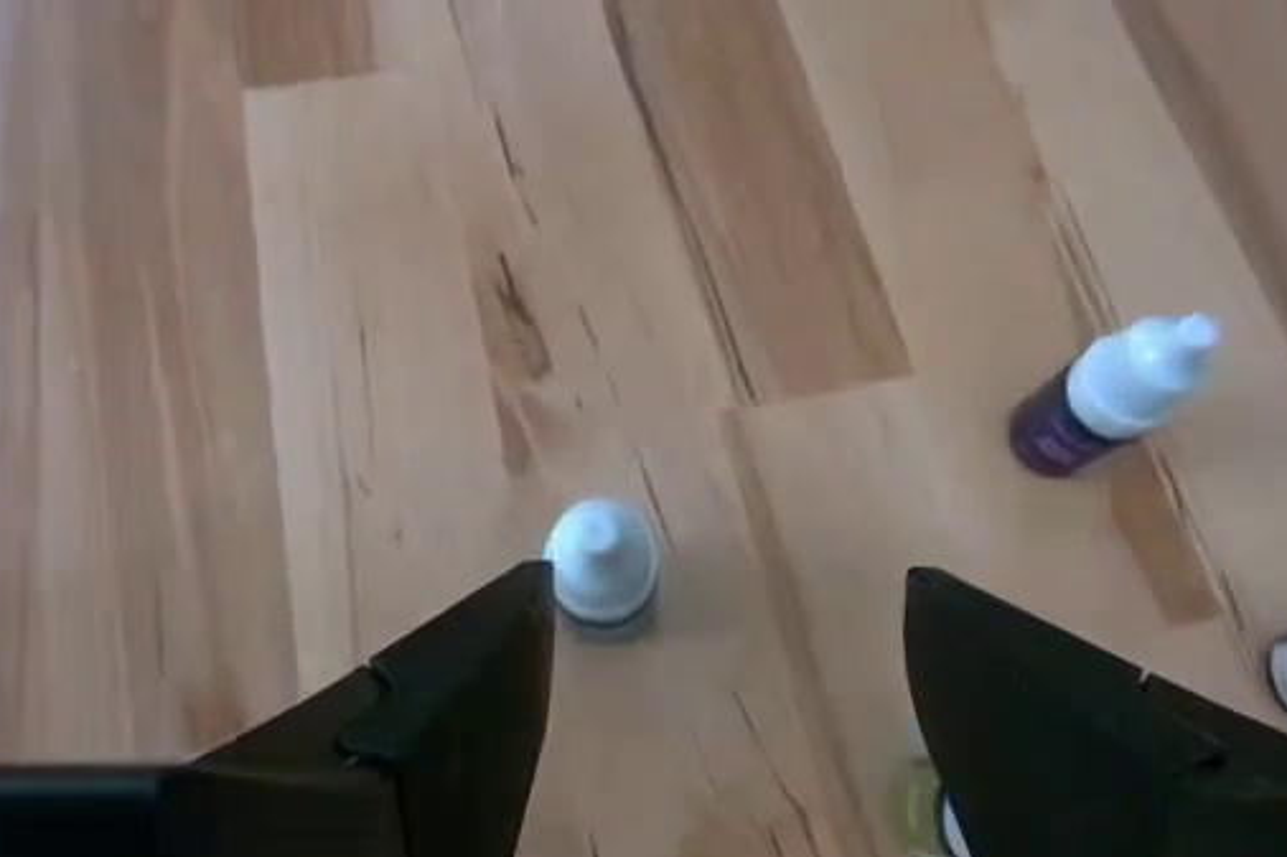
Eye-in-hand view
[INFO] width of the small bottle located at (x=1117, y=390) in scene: 1.8 cm
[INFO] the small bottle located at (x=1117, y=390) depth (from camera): 14.0 cm
